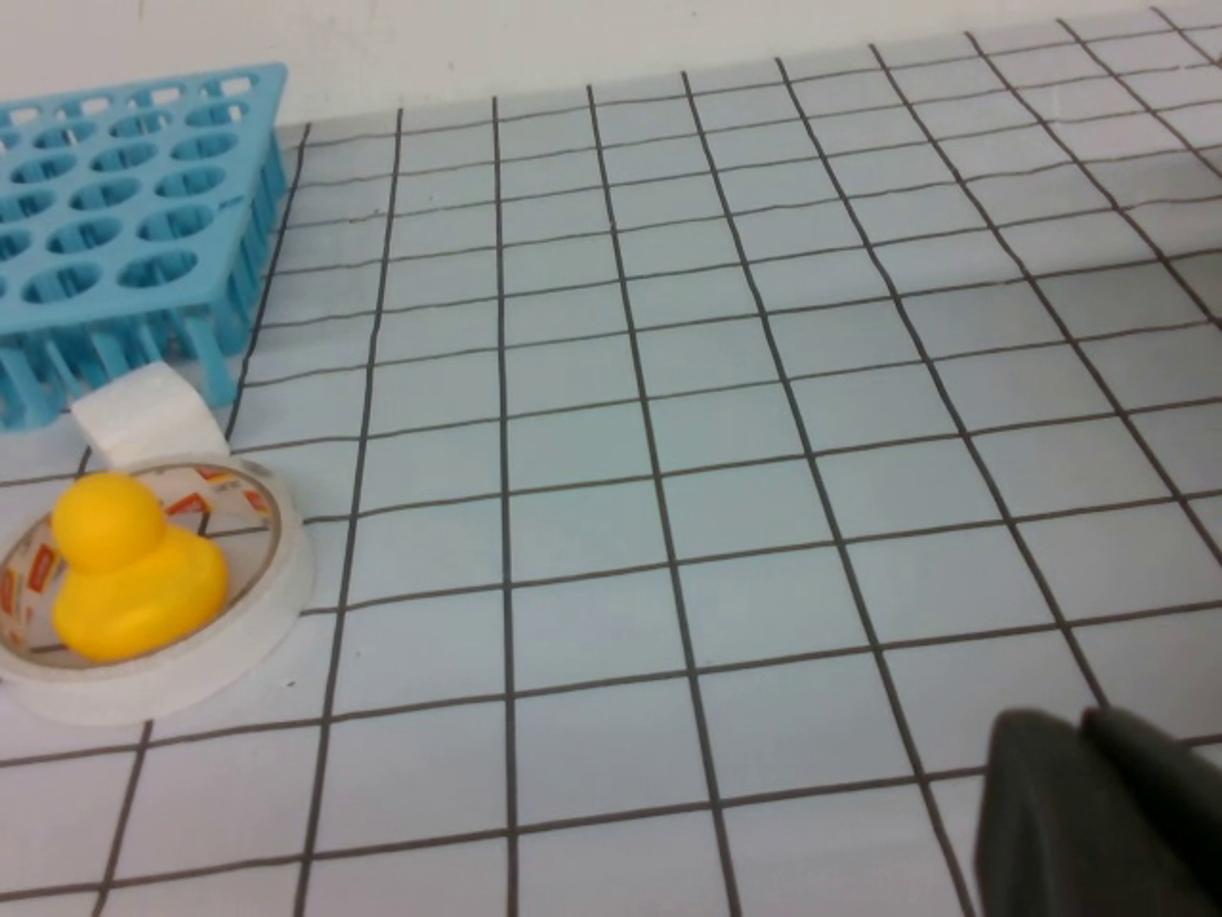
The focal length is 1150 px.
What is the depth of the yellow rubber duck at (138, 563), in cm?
32.5
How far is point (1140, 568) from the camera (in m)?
0.31
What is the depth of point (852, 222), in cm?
46.0
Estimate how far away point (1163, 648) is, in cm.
29.3
